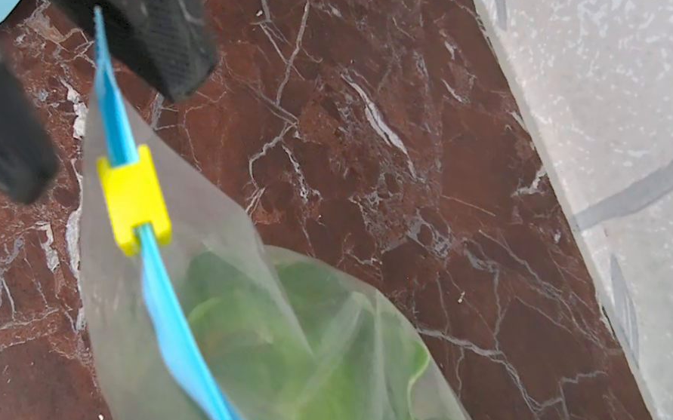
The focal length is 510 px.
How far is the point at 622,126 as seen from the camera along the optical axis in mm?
550

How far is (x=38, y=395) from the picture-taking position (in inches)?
11.94

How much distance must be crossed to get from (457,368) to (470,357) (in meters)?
0.017

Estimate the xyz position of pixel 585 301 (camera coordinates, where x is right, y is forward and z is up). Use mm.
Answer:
(233, 526, -81)

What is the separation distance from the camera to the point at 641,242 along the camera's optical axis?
1.766 feet

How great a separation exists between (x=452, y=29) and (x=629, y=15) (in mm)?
172

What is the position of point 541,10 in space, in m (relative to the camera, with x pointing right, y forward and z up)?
(0.229, 0.622, 0.214)

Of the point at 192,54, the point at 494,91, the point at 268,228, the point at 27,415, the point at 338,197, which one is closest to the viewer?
the point at 192,54

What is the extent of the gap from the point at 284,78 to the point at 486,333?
0.285m

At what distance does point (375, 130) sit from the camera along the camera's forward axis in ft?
1.671

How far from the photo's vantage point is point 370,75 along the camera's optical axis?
0.538m

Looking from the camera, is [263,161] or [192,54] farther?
[263,161]

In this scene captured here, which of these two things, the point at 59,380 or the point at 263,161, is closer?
the point at 59,380

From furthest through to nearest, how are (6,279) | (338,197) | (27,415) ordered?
(338,197), (6,279), (27,415)

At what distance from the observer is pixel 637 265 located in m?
0.543

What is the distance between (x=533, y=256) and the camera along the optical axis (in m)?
0.523

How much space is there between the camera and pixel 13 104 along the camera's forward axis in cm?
6.1

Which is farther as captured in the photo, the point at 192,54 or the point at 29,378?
the point at 29,378

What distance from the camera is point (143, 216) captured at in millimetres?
79

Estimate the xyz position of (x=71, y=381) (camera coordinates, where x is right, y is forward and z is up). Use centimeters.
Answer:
(-17.5, 31.4, -10.5)

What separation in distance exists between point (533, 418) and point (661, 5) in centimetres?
36.8

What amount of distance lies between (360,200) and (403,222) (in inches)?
1.74

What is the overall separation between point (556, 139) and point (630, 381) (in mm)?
244
